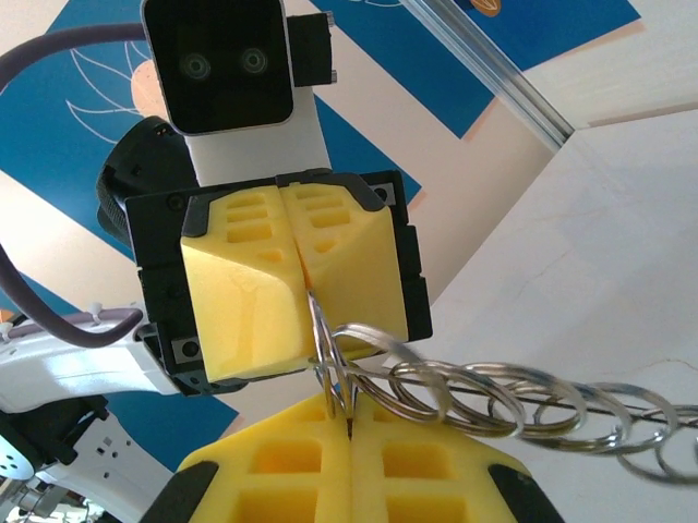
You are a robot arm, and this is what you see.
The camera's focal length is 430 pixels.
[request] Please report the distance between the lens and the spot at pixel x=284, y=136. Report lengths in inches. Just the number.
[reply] 6.0
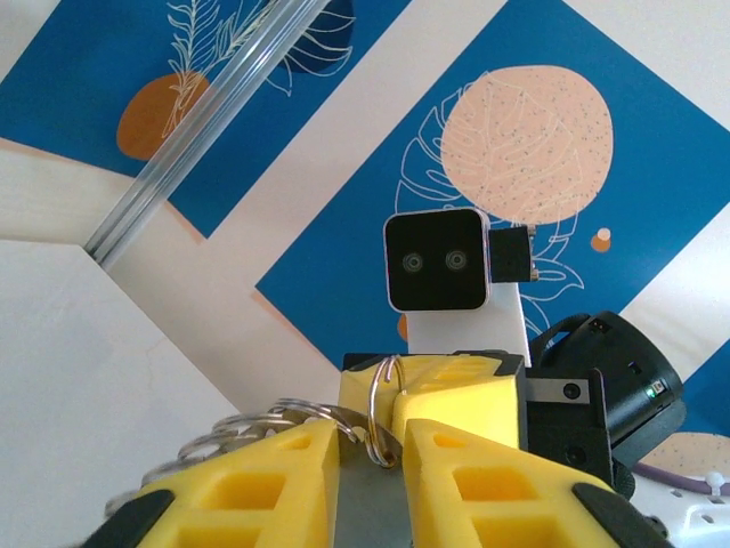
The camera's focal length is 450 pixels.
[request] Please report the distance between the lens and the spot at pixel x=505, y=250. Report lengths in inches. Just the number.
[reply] 7.0
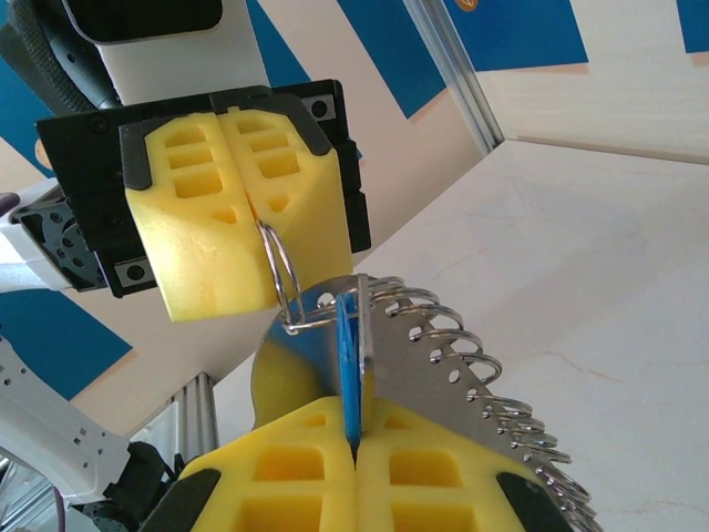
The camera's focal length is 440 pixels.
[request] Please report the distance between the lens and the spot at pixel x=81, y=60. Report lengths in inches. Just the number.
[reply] 7.2
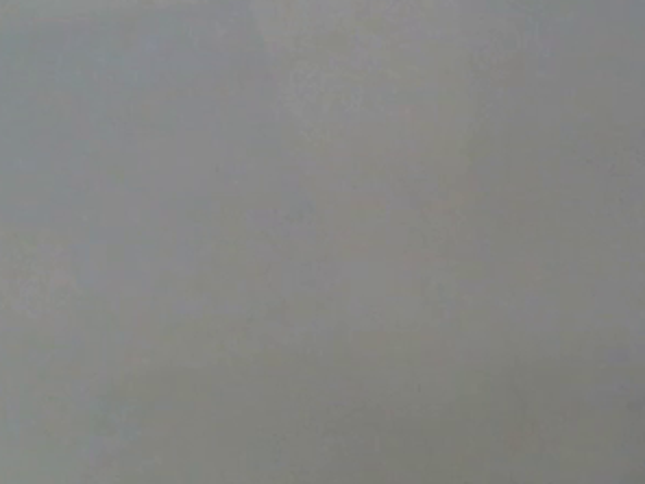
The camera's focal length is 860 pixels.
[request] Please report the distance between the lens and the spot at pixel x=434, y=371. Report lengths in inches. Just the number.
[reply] 7.8
